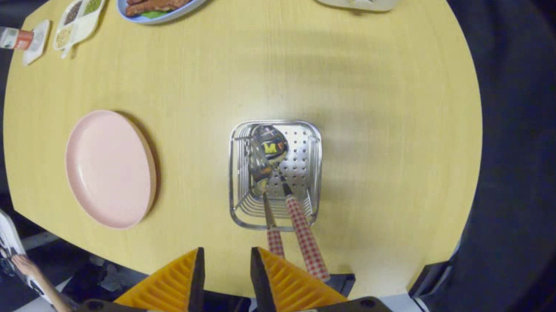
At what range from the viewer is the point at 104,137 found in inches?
11.76

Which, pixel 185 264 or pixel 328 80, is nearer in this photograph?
pixel 185 264

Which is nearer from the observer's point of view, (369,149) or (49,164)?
(369,149)

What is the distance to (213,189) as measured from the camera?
0.298 m

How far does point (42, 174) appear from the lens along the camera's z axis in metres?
0.338

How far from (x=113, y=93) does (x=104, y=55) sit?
0.094 meters

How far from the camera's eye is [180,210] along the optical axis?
307mm

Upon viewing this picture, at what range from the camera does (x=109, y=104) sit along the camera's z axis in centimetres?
30.1

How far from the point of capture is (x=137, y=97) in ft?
0.970

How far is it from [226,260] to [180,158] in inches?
7.20

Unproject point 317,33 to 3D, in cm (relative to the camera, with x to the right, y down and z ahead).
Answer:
(6.0, -17.8, 26.4)

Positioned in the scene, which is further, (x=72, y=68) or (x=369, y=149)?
(x=72, y=68)

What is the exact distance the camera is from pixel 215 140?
29.2cm

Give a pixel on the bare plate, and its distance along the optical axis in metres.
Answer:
[109, 168], 0.307 metres

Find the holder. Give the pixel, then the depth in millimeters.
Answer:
(312, 136), 274 millimeters

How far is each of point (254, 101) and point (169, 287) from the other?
24.8cm

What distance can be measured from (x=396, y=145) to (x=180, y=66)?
1.020ft

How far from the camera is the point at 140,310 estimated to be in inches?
2.32

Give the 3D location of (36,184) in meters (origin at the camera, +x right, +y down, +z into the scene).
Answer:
(-0.588, 0.090, 0.345)
